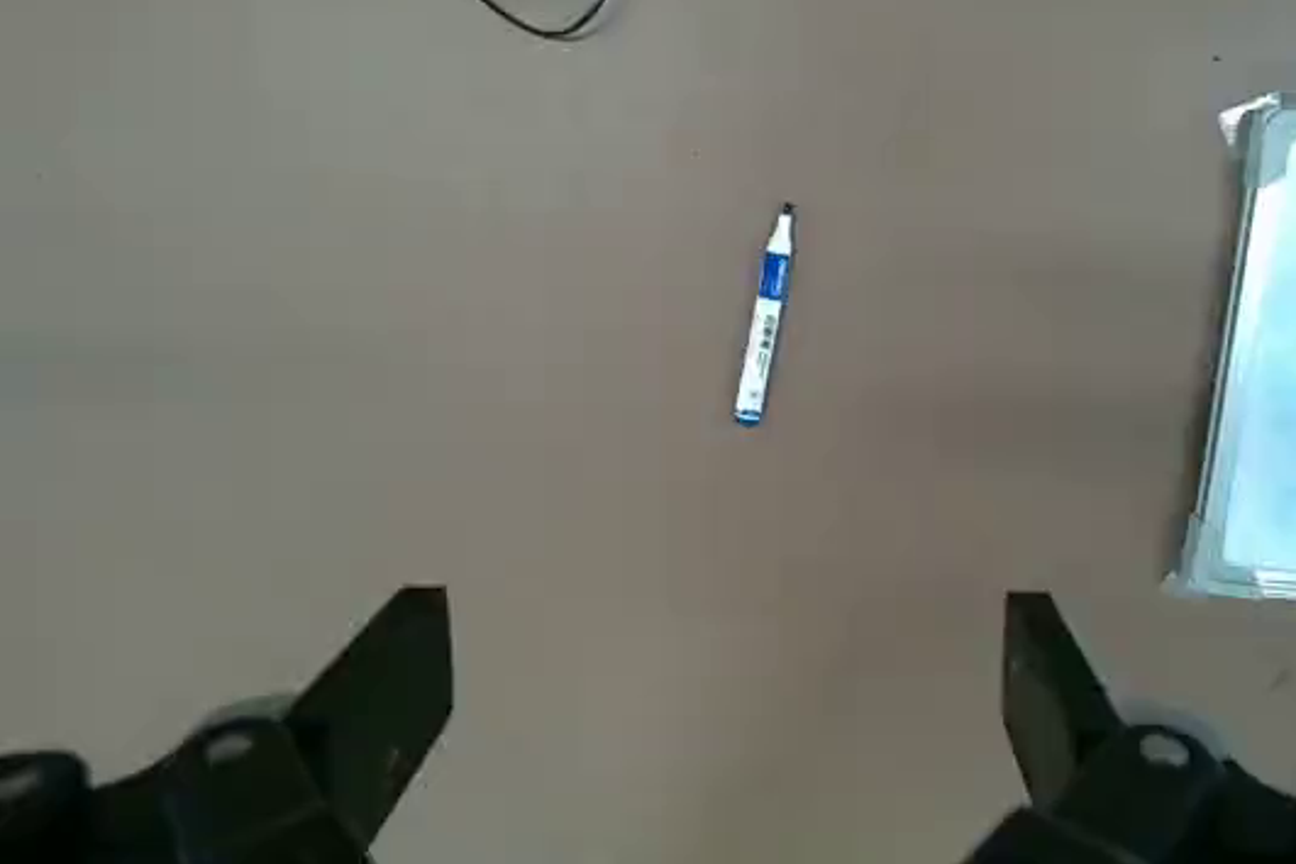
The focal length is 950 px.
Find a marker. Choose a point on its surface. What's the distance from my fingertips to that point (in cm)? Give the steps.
Where the fingertips would meet: at (732, 606), depth ≈ 15.6 cm
Marker: at (782, 247), depth ≈ 56.6 cm
Forward = object depth - fingertip depth = 56.6 - 15.6 = 41.0 cm
Right of the fingertips ≈ 0.8 cm
Down from the fingertips ≈ -8.1 cm
Straight-line distance = √(forward² + right² + down²) = √(41.0² + 0.8² + (-8.1)²) = 41.8 cm
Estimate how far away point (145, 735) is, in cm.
63.3
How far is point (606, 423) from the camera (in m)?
0.59
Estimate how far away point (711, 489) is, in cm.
59.6
